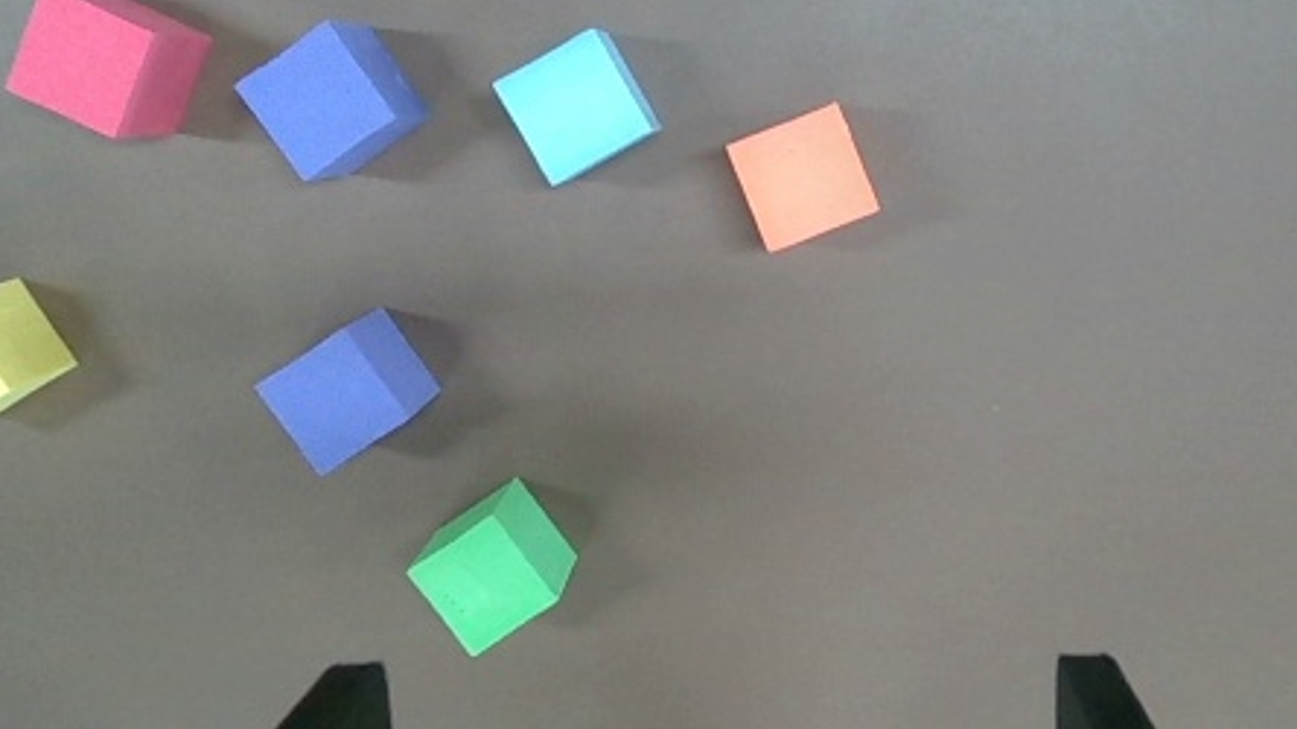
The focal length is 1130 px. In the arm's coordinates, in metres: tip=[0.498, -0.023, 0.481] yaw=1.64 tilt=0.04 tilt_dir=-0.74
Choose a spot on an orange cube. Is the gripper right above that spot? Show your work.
Orange cube: at (802, 176)
Spot straight below the gripper: (794, 251)
Error right in the image: about 0.006 m
Error up in the image: about 0.047 m
Image right, in the arm's axes = (cos(yaw), sin(yaw)) = (cos(1.64), sin(1.64)) = (-0.069, 0.998)
Image up, in the arm's axes = (-sin(yaw), cos(yaw)) = (-0.998, -0.069)
Move = error right * image right + error up * image up = 0.006 * (-0.069, 0.998) + 0.047 * (-0.998, -0.069) = (-0.047, 0.003) m
Target = tip + move = (0.498, -0.023) + (-0.047, 0.003) = (0.451, -0.020) m
Distance to move = sqrt((-0.047)^2 + 0.003^2) = 0.047 m
Lined up (within 0.02 m)? 0.047 >= 0.02, so no
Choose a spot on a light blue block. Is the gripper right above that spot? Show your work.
Light blue block: at (575, 103)
Spot straight below the gripper: (794, 251)
Error right in the image: about -0.109 m
Error up in the image: about 0.085 m
Image right, in the arm's axes = (cos(yaw), sin(yaw)) = (cos(1.64), sin(1.64)) = (-0.069, 0.998)
Image up, in the arm's axes = (-sin(yaw), cos(yaw)) = (-0.998, -0.069)
Move = error right * image right + error up * image up = -0.109 * (-0.069, 0.998) + 0.085 * (-0.998, -0.069) = (-0.077, -0.115) m
Target = tip + move = (0.498, -0.023) + (-0.077, -0.115) = (0.421, -0.138) m
Distance to move = sqrt((-0.077)^2 + (-0.115)^2) = 0.138 m
Lined up (within 0.02 m)? 0.138 >= 0.02, so no
